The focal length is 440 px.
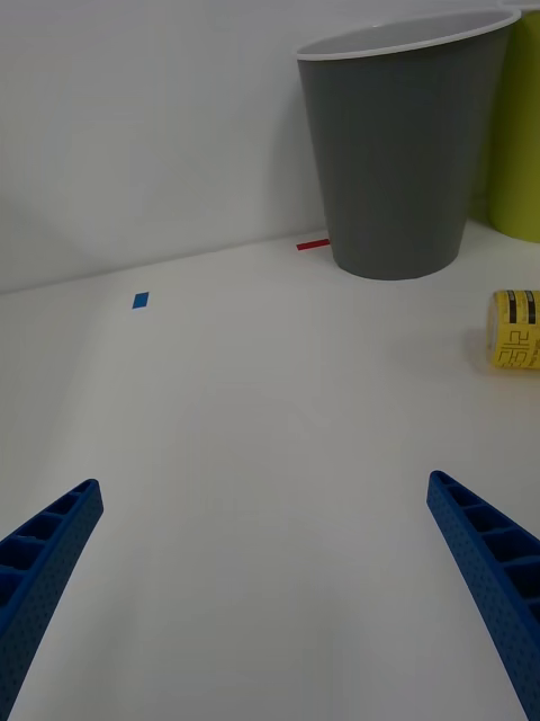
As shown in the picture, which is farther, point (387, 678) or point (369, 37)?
point (369, 37)

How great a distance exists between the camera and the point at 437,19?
0.48 metres

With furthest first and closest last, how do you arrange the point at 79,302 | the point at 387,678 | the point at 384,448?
the point at 79,302
the point at 384,448
the point at 387,678

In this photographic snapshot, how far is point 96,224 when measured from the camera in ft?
2.01

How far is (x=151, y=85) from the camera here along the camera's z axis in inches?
20.20

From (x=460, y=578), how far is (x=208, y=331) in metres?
0.34

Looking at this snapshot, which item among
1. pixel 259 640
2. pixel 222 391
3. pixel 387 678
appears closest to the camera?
pixel 387 678

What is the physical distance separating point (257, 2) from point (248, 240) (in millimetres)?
274

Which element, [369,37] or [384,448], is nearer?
[384,448]

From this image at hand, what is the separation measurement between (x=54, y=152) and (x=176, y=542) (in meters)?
0.50

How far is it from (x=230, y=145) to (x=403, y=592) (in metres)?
0.53

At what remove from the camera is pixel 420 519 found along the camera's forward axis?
0.28m

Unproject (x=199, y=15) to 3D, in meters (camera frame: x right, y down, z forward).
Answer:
(-0.076, -0.378, 0.477)

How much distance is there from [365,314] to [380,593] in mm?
289

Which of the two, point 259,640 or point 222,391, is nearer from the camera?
point 259,640

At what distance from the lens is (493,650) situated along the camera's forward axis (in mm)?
219

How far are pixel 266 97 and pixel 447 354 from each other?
0.38 metres

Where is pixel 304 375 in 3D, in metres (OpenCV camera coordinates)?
(0.033, 0.012, 0.416)

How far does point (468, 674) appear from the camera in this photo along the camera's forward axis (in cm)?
21.3

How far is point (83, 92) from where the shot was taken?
512 mm

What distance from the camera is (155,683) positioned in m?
0.23

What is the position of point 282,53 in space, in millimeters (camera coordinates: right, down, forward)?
(16, -357, 506)

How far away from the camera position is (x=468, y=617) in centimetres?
23.3
